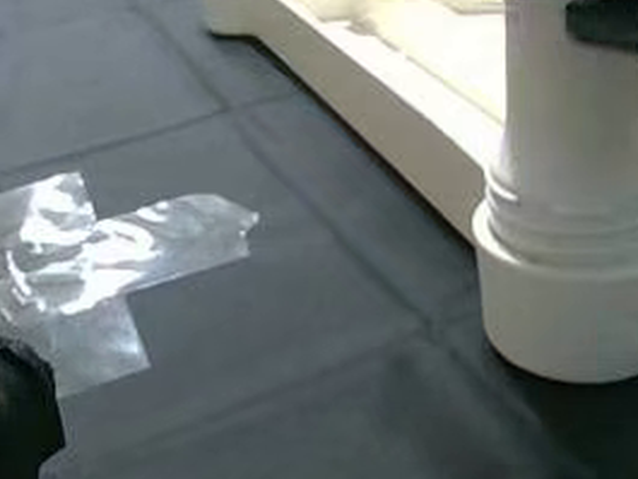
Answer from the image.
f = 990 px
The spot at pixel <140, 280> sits 343mm from the camera.
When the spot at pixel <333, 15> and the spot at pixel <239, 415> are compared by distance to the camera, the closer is the spot at pixel <239, 415>.
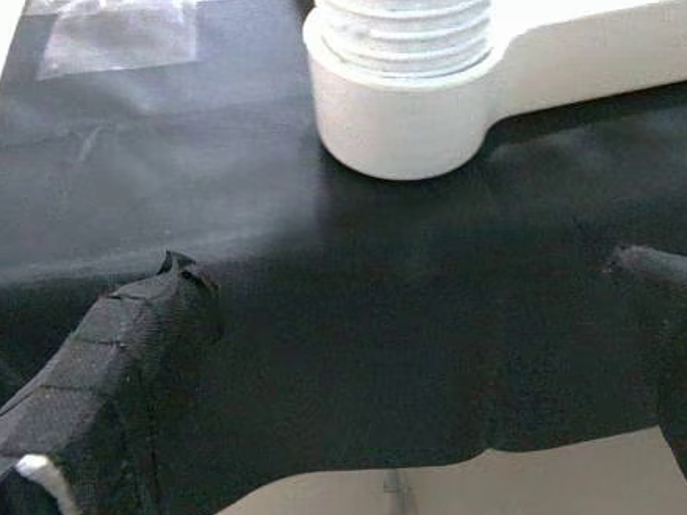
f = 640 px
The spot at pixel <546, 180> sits 214mm from the camera.
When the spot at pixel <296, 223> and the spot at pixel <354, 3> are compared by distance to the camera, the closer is the spot at pixel <354, 3>.
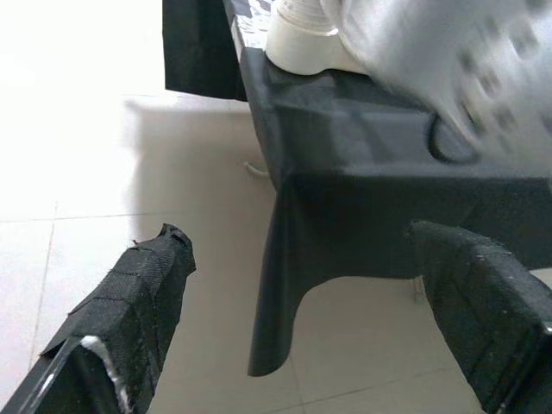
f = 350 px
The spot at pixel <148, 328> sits 73mm from the camera.
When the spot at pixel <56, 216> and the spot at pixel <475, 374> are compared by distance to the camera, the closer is the spot at pixel <475, 374>.
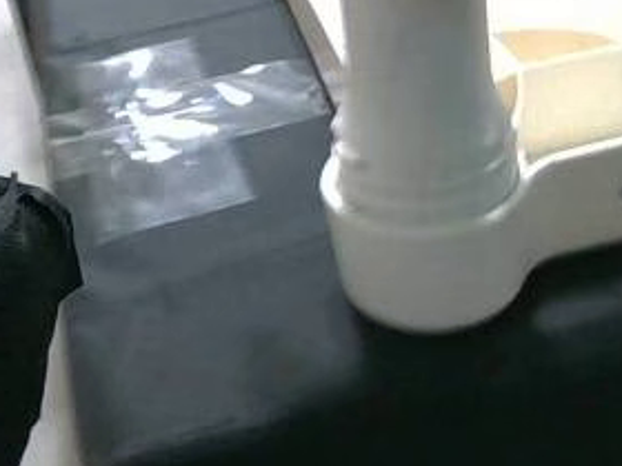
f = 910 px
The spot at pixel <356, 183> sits 253mm from the camera.
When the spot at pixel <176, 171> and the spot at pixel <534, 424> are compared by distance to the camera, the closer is the spot at pixel <534, 424>.
